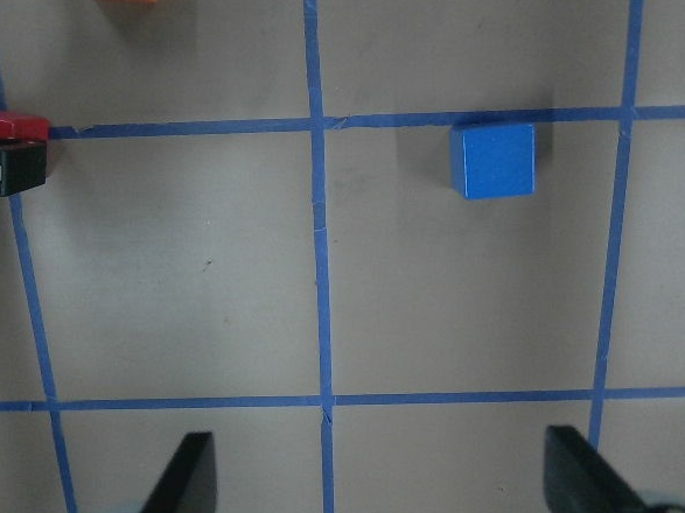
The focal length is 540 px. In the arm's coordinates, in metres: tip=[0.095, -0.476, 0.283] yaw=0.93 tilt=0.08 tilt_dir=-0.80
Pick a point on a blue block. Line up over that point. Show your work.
Blue block: at (493, 157)
Going straight down, the gripper lands at: (357, 252)
Offset right in the image ≈ 0.094 m
Offset up in the image ≈ 0.076 m
Image right, in the arm's axes = (cos(yaw), sin(yaw)) = (cos(0.93), sin(0.93)) = (0.598, 0.802)
Image up, in the arm's axes = (-sin(yaw), cos(yaw)) = (-0.802, 0.598)
Move = offset right · image right + offset up · image up = 0.094 · (0.598, 0.802) + 0.076 · (-0.802, 0.598) = (-0.005, 0.121) m
Target = tip + move = (0.095, -0.476) + (-0.005, 0.121) = (0.090, -0.355) m
Distance to move = √((-0.005)² + 0.121²) = 0.121 m
Lined up already (within 0.02 m)? 0.121 ≥ 0.02, so no
